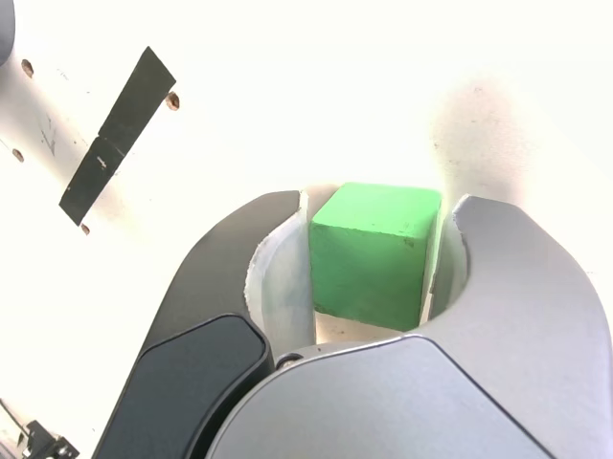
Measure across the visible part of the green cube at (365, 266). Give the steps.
True span ≈ 5.2 cm
Edge pixels: (356, 319), (380, 185)
Span in the image = √((380 - 356)² + (319 - 185)²) = 136 px
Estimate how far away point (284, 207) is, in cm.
10.7
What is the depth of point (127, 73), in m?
0.180
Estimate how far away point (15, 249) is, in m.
0.315
